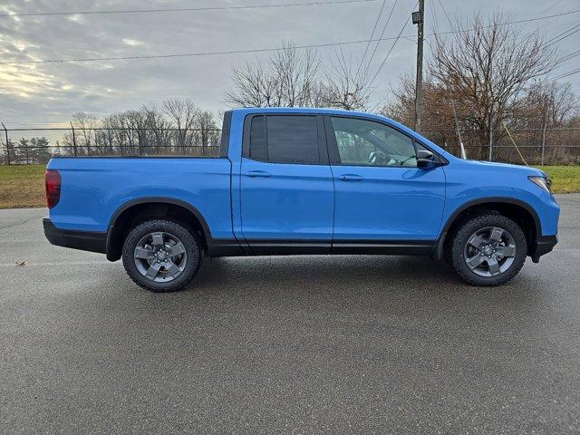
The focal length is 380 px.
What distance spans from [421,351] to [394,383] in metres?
0.49

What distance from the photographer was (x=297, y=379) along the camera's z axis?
251 centimetres

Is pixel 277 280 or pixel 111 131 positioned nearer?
pixel 277 280

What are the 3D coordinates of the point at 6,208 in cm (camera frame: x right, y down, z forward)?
(-731, -22, 988)

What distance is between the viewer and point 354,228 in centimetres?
394

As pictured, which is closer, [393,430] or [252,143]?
[393,430]

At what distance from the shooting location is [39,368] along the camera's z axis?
8.68 ft

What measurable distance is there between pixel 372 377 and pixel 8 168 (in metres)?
22.5

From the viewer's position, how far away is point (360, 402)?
2273 millimetres

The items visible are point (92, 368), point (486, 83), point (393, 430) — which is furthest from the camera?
point (486, 83)

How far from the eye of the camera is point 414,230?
3969 millimetres

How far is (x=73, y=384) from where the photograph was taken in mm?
2459

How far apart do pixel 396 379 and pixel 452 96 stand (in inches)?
838

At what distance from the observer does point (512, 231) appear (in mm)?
4020

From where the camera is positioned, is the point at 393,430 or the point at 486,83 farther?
the point at 486,83

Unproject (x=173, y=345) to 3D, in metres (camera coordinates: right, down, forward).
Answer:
(-0.90, 0.99, 2.95)

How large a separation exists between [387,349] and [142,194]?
2656 millimetres

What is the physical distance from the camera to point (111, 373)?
258 centimetres

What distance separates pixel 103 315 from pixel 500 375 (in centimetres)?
324

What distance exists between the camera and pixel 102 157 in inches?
152

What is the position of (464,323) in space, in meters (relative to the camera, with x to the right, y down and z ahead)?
(1.49, 0.90, 3.28)

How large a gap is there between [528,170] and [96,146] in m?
20.9

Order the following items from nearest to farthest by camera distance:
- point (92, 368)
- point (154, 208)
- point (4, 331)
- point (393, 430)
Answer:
1. point (393, 430)
2. point (92, 368)
3. point (4, 331)
4. point (154, 208)
